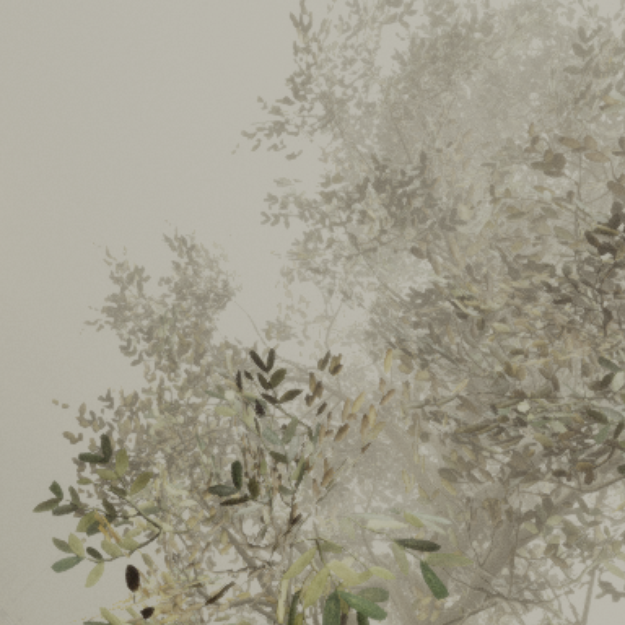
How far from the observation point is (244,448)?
4.24 metres

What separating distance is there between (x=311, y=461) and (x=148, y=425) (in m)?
4.83

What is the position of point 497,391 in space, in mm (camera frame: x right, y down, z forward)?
(1097, 474, 3314)

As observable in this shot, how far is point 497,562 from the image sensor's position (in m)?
6.50

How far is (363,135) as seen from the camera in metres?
11.5

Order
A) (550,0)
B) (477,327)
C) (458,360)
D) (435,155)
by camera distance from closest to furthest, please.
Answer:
(477,327) < (458,360) < (435,155) < (550,0)

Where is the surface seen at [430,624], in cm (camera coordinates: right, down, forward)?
(144, 394, 686)

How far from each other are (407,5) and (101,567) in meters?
7.37

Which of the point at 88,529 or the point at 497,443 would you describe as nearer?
the point at 88,529

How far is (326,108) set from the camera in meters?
6.66

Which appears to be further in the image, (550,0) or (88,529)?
(550,0)

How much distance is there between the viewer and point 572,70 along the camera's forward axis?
557 centimetres

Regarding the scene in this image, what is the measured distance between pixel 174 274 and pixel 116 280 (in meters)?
2.95

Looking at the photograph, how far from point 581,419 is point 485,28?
5.83 metres

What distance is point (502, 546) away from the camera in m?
6.47

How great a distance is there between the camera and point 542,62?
8.49 m

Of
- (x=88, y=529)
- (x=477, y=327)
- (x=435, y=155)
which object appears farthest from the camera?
(x=435, y=155)

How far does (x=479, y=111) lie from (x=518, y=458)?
8348mm

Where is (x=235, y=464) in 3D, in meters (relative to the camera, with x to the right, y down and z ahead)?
(-0.43, 0.80, 2.75)

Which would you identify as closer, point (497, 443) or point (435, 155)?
point (497, 443)

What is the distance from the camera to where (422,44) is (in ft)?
23.8

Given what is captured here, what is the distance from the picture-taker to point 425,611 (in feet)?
13.6
